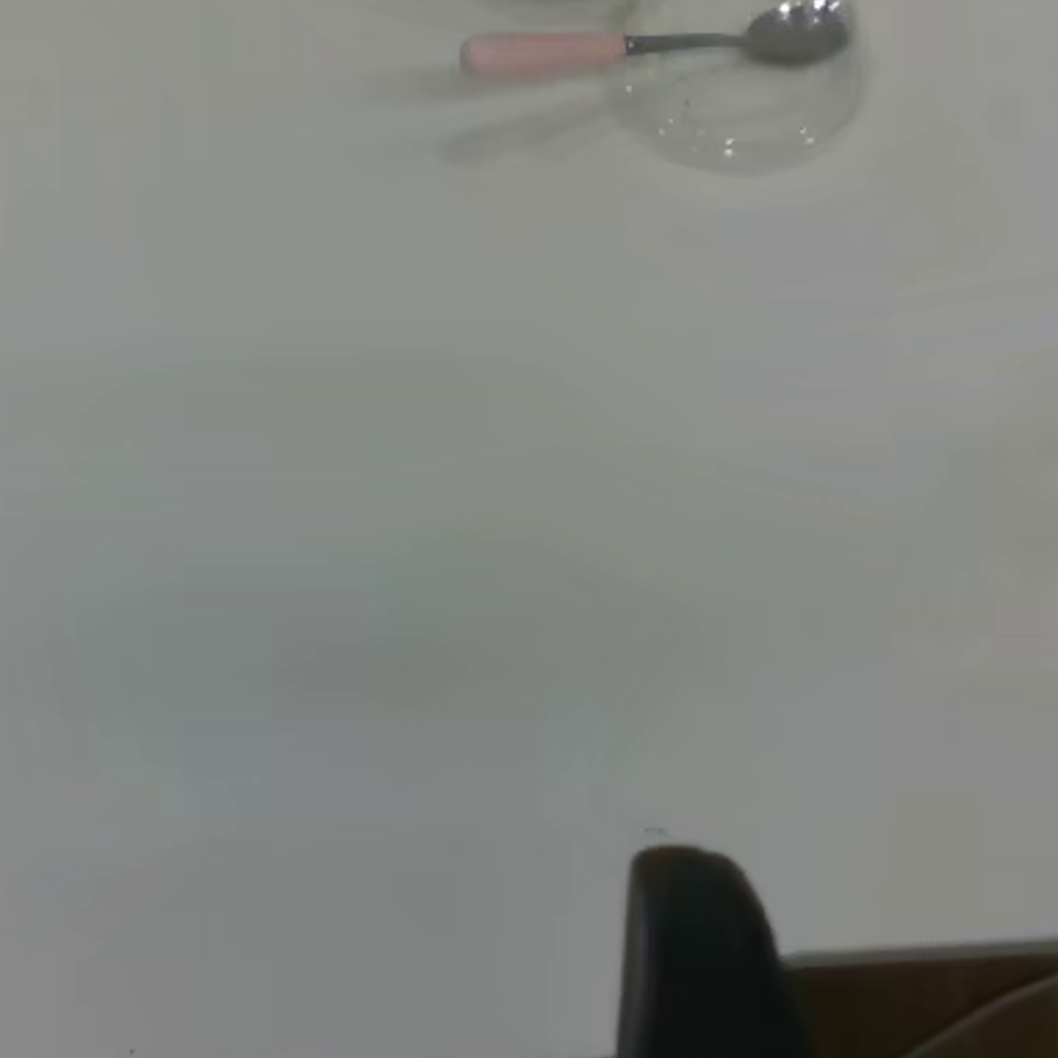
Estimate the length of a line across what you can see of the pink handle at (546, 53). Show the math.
Physical size ≈ 5.6 cm
Endpoints: (460, 56), (624, 52)
Apparent size = √((624 - 460)² + (56 - 52)²) = 164 px
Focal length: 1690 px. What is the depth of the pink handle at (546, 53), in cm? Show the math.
Depth = focal length × physical size / apparent size = 1690 × 5.6 / 164 = 57.7 cm
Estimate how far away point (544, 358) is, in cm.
53.5
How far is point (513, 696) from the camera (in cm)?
48.6
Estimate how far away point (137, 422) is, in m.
0.52
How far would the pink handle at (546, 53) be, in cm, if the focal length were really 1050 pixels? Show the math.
Depth = focal length × physical size / apparent size = 1050 × 5.6 / 164 = 35.9 cm
